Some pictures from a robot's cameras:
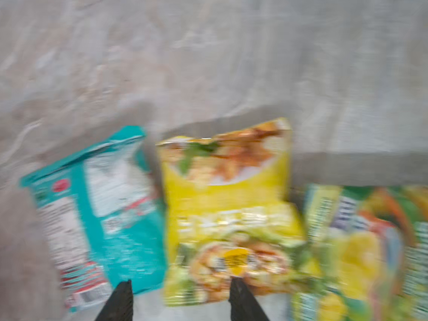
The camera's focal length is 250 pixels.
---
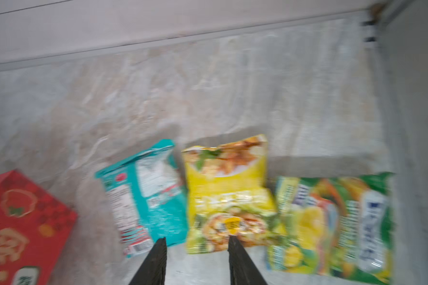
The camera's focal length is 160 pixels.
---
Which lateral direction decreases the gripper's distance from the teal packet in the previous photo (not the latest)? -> left
